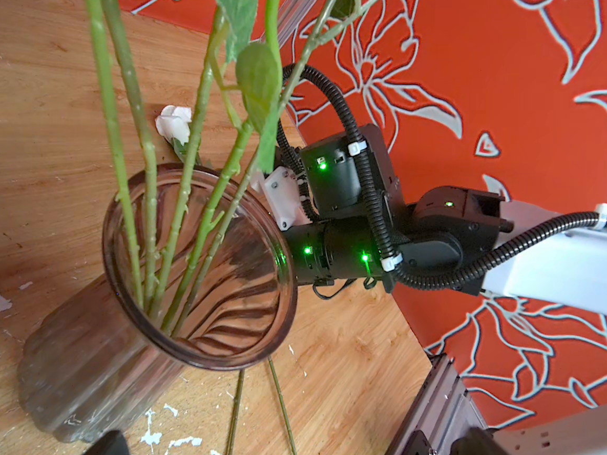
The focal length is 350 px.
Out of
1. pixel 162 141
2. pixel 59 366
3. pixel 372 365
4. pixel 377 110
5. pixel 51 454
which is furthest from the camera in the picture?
pixel 377 110

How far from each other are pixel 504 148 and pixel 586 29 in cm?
17.3

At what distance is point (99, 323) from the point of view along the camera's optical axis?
18.0 cm

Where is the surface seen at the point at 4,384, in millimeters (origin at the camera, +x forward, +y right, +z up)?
(248, -221, -109)

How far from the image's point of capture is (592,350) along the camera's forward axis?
582mm

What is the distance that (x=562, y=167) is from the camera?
56.4 centimetres

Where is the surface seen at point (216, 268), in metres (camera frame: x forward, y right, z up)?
(0.205, -0.051, -0.023)

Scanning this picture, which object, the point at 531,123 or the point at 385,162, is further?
the point at 531,123

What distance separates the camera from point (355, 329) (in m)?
0.554

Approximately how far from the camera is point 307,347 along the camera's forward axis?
470 millimetres

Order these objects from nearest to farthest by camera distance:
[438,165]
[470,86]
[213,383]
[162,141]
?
[213,383] < [162,141] < [470,86] < [438,165]

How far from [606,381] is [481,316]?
197 millimetres

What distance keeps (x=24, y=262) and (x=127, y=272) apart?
9.00 inches

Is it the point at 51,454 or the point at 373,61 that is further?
the point at 373,61

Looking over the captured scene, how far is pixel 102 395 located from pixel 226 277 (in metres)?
0.097

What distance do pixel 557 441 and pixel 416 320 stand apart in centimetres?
41.2

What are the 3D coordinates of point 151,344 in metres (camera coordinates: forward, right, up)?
(0.126, -0.056, -0.040)

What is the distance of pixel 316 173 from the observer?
0.962 feet

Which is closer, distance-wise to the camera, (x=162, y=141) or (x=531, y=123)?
(x=162, y=141)

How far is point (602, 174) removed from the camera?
1.766 feet

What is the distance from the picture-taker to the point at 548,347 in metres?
0.616

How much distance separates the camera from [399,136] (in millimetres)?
697

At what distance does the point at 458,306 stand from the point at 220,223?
621 millimetres
